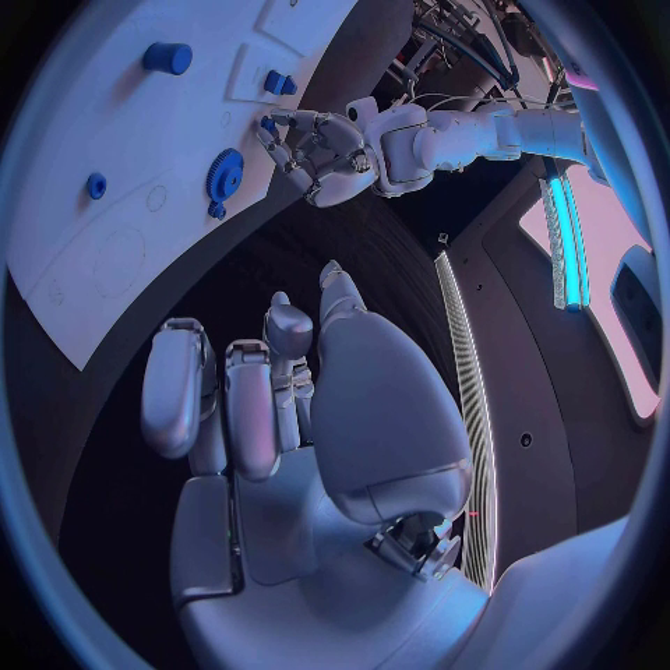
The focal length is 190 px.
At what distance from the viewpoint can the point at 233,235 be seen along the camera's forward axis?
34.8 cm

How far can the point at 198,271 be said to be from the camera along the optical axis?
283mm

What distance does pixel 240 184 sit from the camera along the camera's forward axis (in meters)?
0.246

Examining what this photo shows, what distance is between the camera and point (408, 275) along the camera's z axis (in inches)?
69.79

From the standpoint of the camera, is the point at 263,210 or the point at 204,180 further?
the point at 263,210

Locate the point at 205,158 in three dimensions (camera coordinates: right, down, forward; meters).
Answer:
(-0.139, -0.157, 0.148)

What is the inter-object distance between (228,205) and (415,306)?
164.8cm

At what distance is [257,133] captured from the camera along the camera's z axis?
0.191m

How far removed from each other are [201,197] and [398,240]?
2181mm

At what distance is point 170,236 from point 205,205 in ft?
0.197

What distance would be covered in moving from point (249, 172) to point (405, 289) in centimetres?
156.3

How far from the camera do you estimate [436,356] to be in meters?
1.529

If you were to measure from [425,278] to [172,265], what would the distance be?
2.466 metres

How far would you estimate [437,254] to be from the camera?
2856 mm

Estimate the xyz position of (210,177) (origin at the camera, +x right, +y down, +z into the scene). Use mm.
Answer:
(-144, -150, 169)

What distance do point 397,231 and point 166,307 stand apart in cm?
239.5

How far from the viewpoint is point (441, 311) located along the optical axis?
211.5 cm

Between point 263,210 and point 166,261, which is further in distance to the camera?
point 263,210

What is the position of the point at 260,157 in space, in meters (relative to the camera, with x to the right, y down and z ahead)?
(-0.113, -0.229, 0.241)

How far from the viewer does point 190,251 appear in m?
0.234
